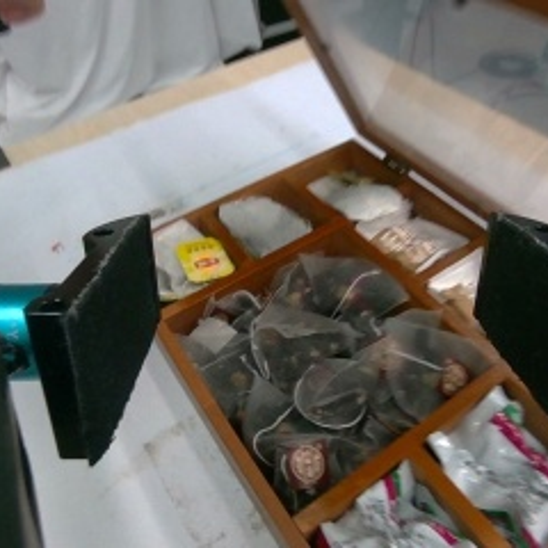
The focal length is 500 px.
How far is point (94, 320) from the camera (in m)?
0.083
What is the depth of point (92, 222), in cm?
40.0
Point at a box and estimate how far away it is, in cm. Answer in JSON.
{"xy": [393, 76], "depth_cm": 24.2}
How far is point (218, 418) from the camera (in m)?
0.226
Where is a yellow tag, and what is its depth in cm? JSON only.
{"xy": [206, 263], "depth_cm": 29.1}
